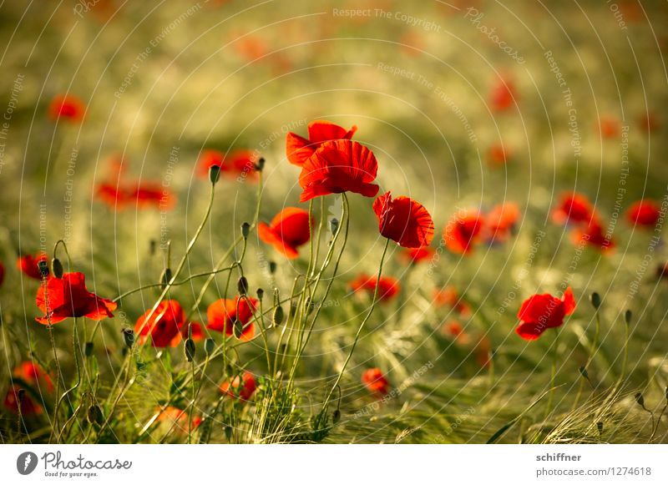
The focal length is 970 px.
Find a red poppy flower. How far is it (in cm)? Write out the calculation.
Position in the image: (70, 300)
Endpoints: (37, 295), (116, 305)
Span in the image = sqrt((116 - 37)^2 + (305 - 295)^2) = 80 px
True span: about 6.8 cm
Depth = focal length * true span / span in the image = 970 * 6.8 / 80 = 82.5 cm
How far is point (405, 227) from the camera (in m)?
0.82
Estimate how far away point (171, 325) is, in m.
0.87
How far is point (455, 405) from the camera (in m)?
1.03
